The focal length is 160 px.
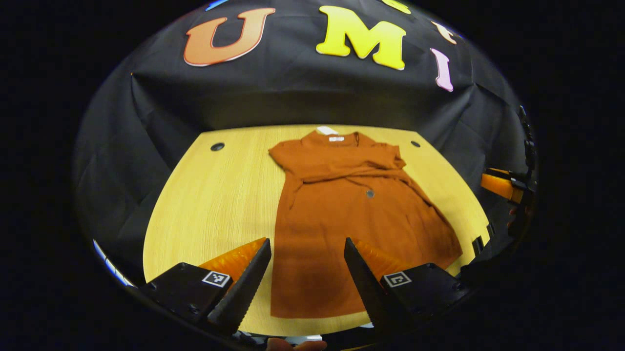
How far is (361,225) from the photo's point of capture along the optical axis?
28.5 cm

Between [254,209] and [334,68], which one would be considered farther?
[334,68]

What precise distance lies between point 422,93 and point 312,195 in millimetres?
709

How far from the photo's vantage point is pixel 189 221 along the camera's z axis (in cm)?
26.0

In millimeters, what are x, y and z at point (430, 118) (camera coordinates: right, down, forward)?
(650, -378, 597)

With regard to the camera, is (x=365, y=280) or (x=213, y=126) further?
(x=213, y=126)

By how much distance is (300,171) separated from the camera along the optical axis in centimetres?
37.7

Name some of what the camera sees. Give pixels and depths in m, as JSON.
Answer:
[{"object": "wooden table", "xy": [215, 195], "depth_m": 0.323}, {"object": "rust-orange short-sleeved garment", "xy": [341, 214], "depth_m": 0.303}, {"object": "small button", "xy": [370, 193], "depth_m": 0.347}, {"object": "white tag", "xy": [325, 130], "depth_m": 0.577}]

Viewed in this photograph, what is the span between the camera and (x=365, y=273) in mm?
82

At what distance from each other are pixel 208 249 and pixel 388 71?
79.0 centimetres

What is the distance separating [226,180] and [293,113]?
371 millimetres

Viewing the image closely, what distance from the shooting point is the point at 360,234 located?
270mm

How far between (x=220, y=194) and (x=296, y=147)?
0.854 feet

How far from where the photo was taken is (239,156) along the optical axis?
0.433 metres

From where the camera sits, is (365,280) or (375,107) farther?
(375,107)

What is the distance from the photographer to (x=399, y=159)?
0.429 meters

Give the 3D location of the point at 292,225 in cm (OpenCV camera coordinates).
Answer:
(-3.3, 9.7, 27.5)

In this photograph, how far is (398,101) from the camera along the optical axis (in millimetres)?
511
